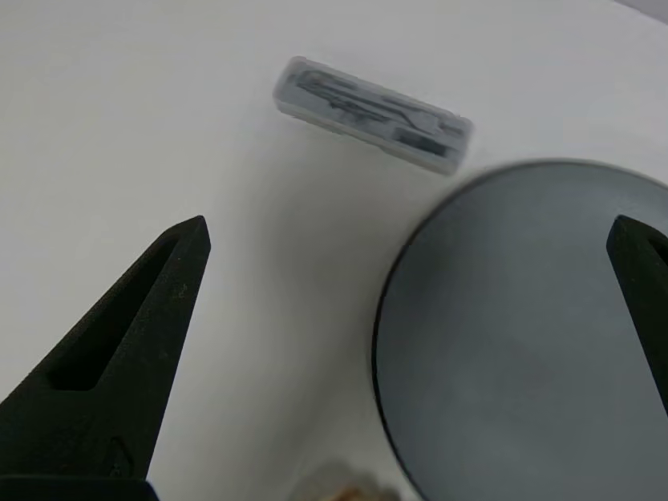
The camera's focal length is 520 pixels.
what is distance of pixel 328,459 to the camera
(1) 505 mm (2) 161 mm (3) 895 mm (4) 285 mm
(4) 285 mm
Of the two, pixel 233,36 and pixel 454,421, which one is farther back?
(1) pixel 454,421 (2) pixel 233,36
(2) pixel 233,36
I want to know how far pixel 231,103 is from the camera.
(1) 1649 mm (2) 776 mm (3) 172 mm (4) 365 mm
(4) 365 mm
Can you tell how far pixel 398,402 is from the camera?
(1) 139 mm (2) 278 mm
(2) 278 mm
